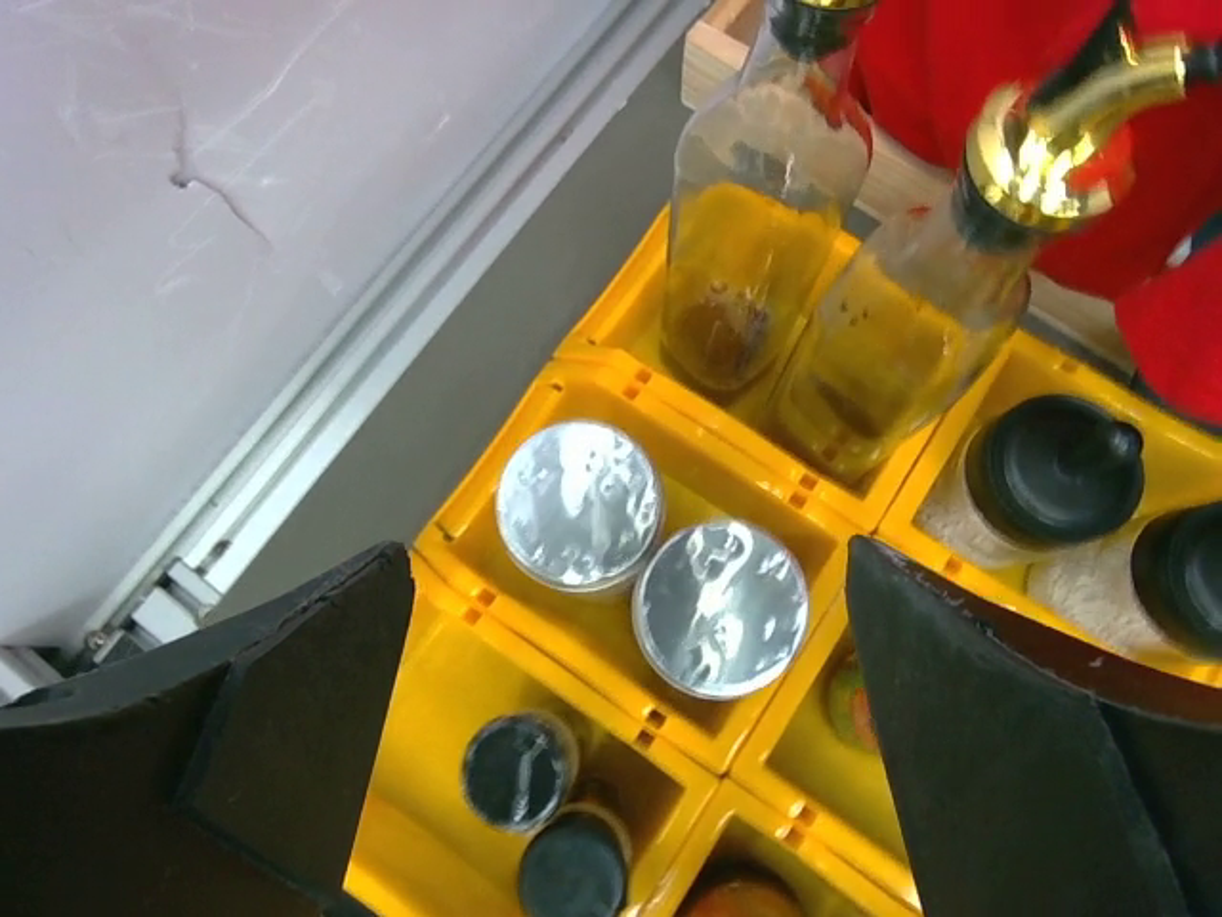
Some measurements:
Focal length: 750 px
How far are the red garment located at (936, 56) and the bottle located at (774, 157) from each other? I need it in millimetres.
Best guess: 150mm.
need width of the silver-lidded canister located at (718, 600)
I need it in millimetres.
Looks like 55mm.
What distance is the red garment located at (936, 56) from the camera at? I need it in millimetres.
Its depth is about 319mm.
